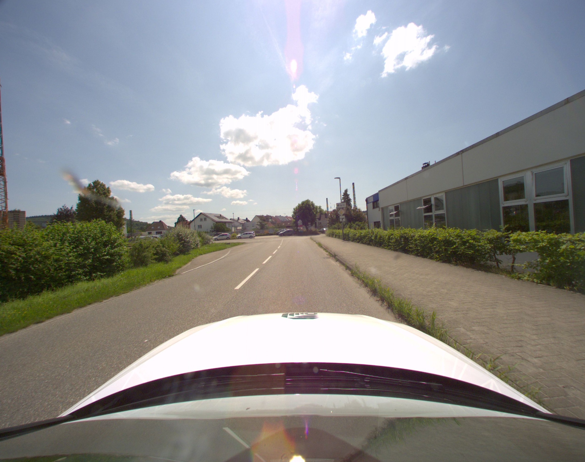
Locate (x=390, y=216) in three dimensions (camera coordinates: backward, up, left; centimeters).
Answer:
(-1957, 118, -842)

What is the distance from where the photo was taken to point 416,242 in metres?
8.82

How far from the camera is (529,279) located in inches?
177

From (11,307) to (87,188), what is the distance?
40.0m

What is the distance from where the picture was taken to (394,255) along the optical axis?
907cm

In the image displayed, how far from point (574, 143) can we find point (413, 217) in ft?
28.4

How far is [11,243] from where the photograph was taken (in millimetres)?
6393

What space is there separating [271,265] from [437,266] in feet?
20.5

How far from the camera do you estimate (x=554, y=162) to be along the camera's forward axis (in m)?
6.21

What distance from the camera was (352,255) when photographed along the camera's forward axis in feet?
34.4

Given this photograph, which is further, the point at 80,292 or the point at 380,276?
the point at 80,292

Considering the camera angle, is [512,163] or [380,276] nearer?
[380,276]

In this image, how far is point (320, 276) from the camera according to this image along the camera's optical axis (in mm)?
7164

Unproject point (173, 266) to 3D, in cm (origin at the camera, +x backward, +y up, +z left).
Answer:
(-1204, -197, 678)

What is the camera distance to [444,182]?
10838 millimetres

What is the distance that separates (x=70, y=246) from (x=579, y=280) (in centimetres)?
1405

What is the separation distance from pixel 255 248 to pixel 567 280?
20.8 meters

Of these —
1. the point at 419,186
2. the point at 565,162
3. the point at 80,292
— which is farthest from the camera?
the point at 419,186

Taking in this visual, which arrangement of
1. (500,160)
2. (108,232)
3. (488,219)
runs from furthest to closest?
1. (108,232)
2. (488,219)
3. (500,160)

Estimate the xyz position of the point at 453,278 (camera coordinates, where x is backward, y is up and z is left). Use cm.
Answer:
(-514, -113, -368)

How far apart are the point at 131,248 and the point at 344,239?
17730 mm

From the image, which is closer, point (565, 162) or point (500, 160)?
point (565, 162)

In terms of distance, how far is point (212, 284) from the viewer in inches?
270
